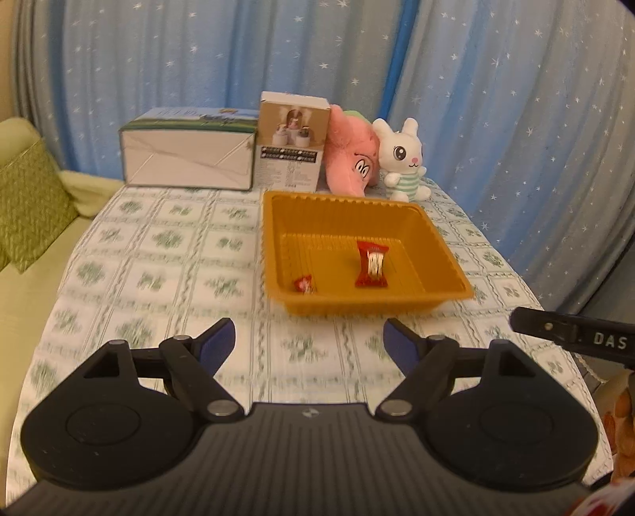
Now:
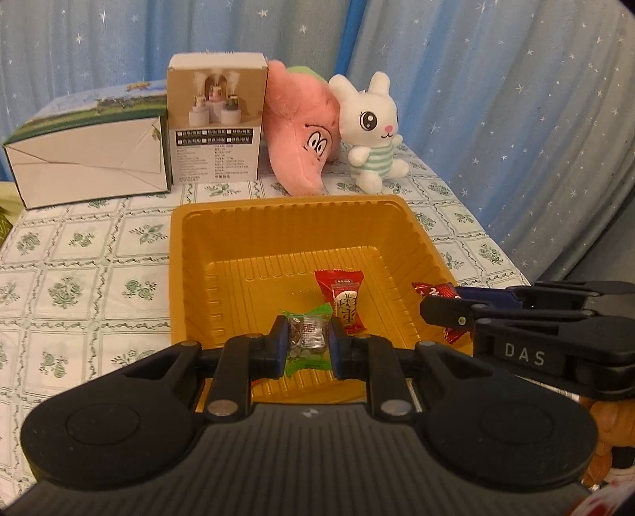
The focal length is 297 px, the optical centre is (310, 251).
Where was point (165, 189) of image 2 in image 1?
[248, 188]
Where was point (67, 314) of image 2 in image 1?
[168, 252]
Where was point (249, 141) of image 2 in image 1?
[313, 161]
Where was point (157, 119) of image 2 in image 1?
[251, 135]
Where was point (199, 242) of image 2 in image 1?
[279, 217]
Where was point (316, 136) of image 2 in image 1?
[362, 162]
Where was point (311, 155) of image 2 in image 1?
[357, 176]
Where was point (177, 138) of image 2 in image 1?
[262, 152]
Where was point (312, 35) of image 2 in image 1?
[361, 86]
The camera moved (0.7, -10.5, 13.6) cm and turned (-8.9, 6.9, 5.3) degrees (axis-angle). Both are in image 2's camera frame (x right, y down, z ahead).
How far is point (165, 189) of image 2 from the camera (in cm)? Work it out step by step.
Same point in image 1: (248, 188)
Lens distortion: too large to triangulate
Depth ≈ 38.8 cm
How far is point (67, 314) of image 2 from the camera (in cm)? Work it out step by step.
Same point in image 1: (168, 252)
Lens distortion: too large to triangulate
Depth ≈ 23.7 cm
